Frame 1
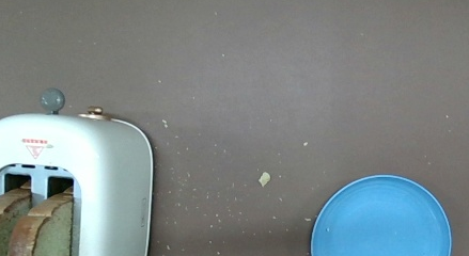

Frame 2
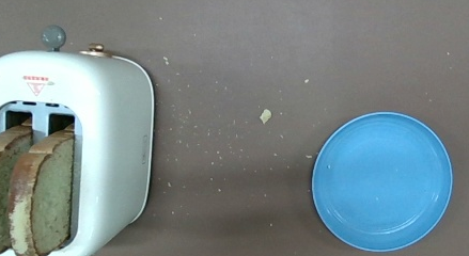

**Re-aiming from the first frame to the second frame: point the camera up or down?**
Down.

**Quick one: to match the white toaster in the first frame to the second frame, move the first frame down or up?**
Up.

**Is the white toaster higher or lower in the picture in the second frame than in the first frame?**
Higher.

